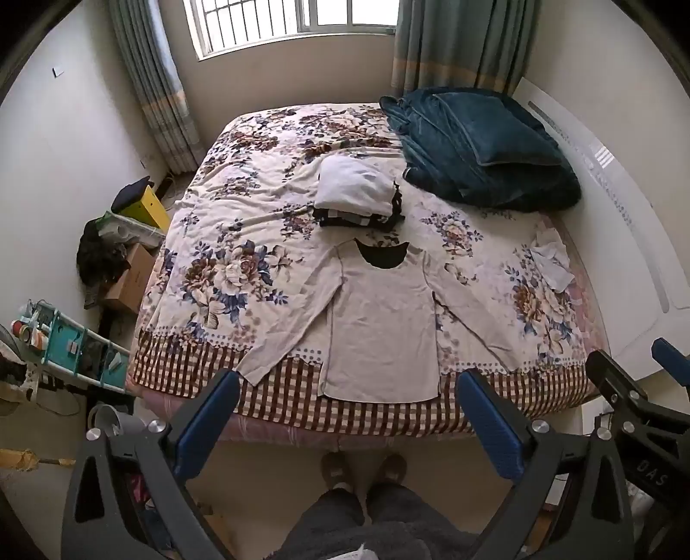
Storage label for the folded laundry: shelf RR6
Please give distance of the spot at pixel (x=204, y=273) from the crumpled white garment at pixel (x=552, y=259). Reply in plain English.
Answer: Straight-line distance, the spot at pixel (x=204, y=273) to the crumpled white garment at pixel (x=552, y=259): 133.8 cm.
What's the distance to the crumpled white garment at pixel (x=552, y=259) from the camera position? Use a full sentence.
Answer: The crumpled white garment at pixel (x=552, y=259) sits 84.7 cm from the camera.
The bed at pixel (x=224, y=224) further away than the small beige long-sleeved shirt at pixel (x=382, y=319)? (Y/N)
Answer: Y
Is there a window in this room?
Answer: Yes, there is a window with bars at the back of the room.
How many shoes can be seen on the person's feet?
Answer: Two shoes can be seen.
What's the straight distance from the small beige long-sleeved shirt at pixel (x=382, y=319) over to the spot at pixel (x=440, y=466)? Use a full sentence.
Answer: The real-world distance between the small beige long-sleeved shirt at pixel (x=382, y=319) and the spot at pixel (x=440, y=466) is approximately 78.5 cm.
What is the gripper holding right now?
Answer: Nothing
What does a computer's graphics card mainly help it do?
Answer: Render images and video
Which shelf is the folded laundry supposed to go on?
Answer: Shelf RR6
